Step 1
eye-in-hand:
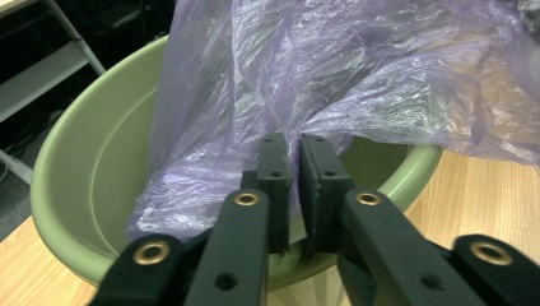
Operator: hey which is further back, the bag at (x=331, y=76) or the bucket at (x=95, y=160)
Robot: Between the bag at (x=331, y=76) and the bucket at (x=95, y=160), the one lying at greater depth is the bucket.
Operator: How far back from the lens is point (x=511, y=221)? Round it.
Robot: Point (x=511, y=221) has a depth from the camera of 0.26 m.
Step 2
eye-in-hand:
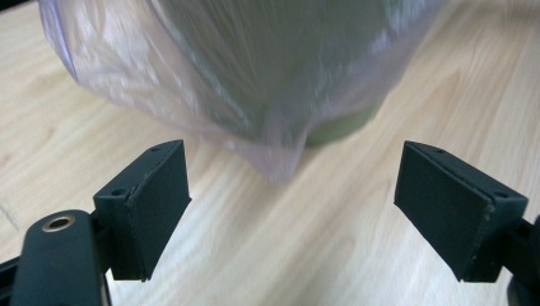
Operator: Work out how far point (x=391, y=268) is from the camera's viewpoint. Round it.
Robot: The camera sees point (x=391, y=268) at a depth of 0.15 m.
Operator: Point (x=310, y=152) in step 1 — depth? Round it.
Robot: From the lens, point (x=310, y=152) in step 1 is about 0.10 m away.
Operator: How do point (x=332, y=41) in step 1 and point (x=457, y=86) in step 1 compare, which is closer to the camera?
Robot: From the camera's viewpoint, the closer of point (x=332, y=41) in step 1 and point (x=457, y=86) in step 1 is point (x=457, y=86) in step 1.
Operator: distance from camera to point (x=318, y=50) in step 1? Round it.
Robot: The scene depth at point (x=318, y=50) in step 1 is 0.15 m.
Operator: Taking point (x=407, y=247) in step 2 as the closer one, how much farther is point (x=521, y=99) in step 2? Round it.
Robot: Subtracting the depth of point (x=407, y=247) in step 2 from that of point (x=521, y=99) in step 2 gives 0.07 m.
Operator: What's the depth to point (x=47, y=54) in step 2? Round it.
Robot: From where the picture was taken, point (x=47, y=54) in step 2 is about 0.28 m away.
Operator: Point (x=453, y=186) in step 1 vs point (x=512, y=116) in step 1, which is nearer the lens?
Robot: Comparing point (x=453, y=186) in step 1 with point (x=512, y=116) in step 1, the nearer to the camera is point (x=512, y=116) in step 1.
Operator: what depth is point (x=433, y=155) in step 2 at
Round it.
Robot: Point (x=433, y=155) in step 2 has a depth from the camera of 0.07 m.
